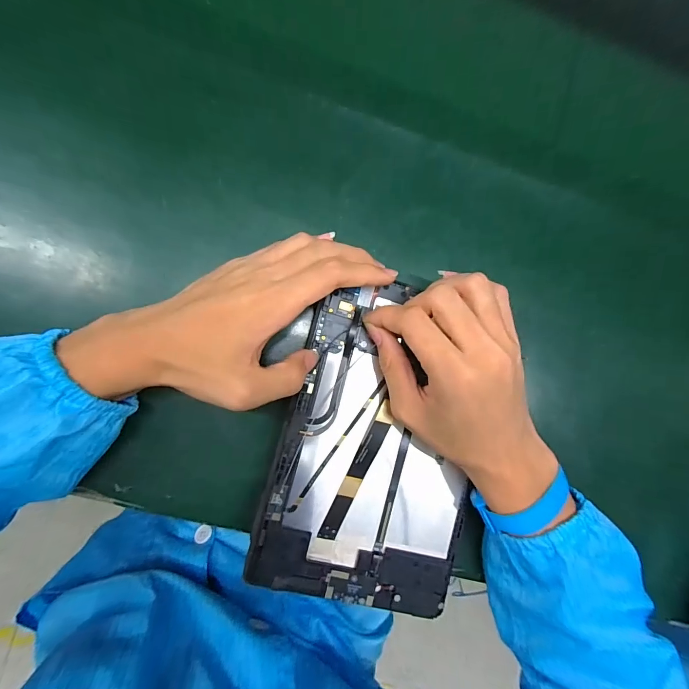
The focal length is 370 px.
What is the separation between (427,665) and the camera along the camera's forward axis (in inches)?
35.74

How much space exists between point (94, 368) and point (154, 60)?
238mm

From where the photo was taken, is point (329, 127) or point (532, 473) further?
point (329, 127)

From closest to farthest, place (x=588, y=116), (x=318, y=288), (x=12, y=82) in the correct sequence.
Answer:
(x=318, y=288) → (x=12, y=82) → (x=588, y=116)

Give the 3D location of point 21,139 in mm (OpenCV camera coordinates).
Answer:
(-241, -153, 274)

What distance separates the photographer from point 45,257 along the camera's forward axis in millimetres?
268

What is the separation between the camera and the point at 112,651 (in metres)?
0.238

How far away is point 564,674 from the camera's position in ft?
0.876

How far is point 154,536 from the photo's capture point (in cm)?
40.7

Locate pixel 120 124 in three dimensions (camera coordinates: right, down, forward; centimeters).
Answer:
(-17.1, -16.8, 27.9)

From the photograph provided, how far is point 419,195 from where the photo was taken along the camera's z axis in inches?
12.38

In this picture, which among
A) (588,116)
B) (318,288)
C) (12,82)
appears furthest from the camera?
(588,116)

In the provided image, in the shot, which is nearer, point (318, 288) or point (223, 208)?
point (318, 288)

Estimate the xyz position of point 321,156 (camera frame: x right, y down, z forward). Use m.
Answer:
(-0.019, -0.156, 0.305)

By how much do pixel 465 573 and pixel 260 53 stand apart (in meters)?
0.461

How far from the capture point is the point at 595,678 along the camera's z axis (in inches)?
10.21

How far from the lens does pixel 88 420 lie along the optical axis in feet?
0.732

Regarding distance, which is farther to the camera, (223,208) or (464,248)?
(464,248)

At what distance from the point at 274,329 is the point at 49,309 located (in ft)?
0.579

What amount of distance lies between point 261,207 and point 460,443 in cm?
23.5

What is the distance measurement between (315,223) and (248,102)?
0.109 meters

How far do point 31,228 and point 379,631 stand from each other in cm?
52.6

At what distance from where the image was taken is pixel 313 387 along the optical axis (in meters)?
0.273
